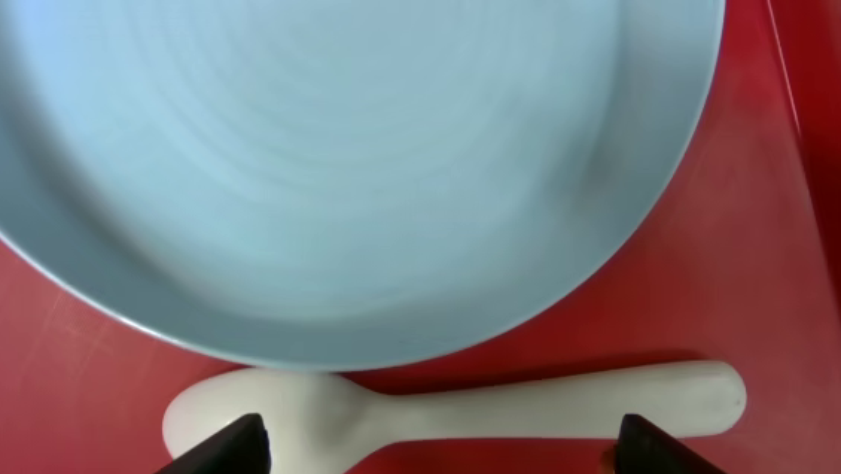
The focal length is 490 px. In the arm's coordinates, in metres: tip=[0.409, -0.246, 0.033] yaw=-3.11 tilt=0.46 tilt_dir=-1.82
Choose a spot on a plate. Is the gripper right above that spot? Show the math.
Plate: pixel (322, 179)
Where the gripper would land: (424, 389)
Gap right in the picture ≈ -0.027 m
Gap up in the picture ≈ 0.055 m
Picture right, in the arm's axes = (cos(yaw), sin(yaw)) = (cos(-3.11), sin(-3.11)) = (-1.000, -0.032)
Picture up, in the arm's axes = (-sin(yaw), cos(yaw)) = (0.032, -1.000)
Move = gap right × picture right + gap up × picture up = -0.027 × (-1.000, -0.032) + 0.055 × (0.032, -1.000) = (0.029, -0.054) m
Target = tip + move = (0.409, -0.246) + (0.029, -0.054) = (0.438, -0.300) m
Distance to move = √(0.029² + (-0.054)²) = 0.061 m
Lined up (within 0.02 m)? 0.061 ≥ 0.02, so no
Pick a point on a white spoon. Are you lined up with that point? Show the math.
White spoon: pixel (332, 422)
Where the gripper would land: (424, 389)
Gap right in the picture ≈ -0.024 m
Gap up in the picture ≈ -0.007 m
Picture right, in the arm's axes = (cos(yaw), sin(yaw)) = (cos(-3.11), sin(-3.11)) = (-1.000, -0.032)
Picture up, in the arm's axes = (-sin(yaw), cos(yaw)) = (0.032, -1.000)
Move = gap right × picture right + gap up × picture up = -0.024 × (-1.000, -0.032) + (-0.007) × (0.032, -1.000) = (0.024, 0.008) m
Target = tip + move = (0.409, -0.246) + (0.024, 0.008) = (0.433, -0.238) m
Distance to move = √(0.024² + 0.008²) = 0.025 m
Lined up (within 0.02 m)? 0.025 ≥ 0.02, so no
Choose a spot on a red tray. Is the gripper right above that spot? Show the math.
Red tray: pixel (762, 279)
Where the gripper would land: (424, 389)
Gap right in the picture ≈ 0.104 m
Gap up in the picture ≈ 0.031 m
Picture right, in the arm's axes = (cos(yaw), sin(yaw)) = (cos(-3.11), sin(-3.11)) = (-1.000, -0.032)
Picture up, in the arm's axes = (-sin(yaw), cos(yaw)) = (0.032, -1.000)
Move = gap right × picture right + gap up × picture up = 0.104 × (-1.000, -0.032) + 0.031 × (0.032, -1.000) = (-0.103, -0.034) m
Target = tip + move = (0.409, -0.246) + (-0.103, -0.034) = (0.306, -0.280) m
Distance to move = √((-0.103)² + (-0.034)²) = 0.108 m
Lined up (within 0.02 m)? 0.108 ≥ 0.02, so no
